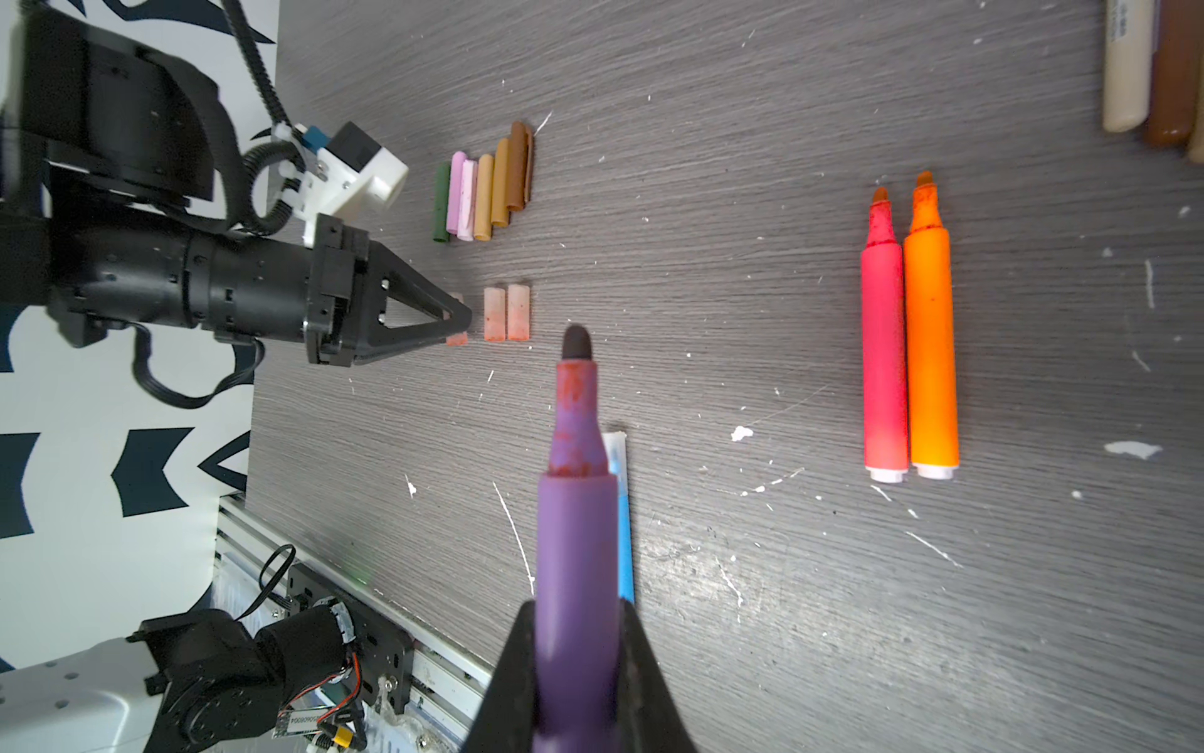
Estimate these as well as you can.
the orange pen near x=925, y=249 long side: 12.2 cm.
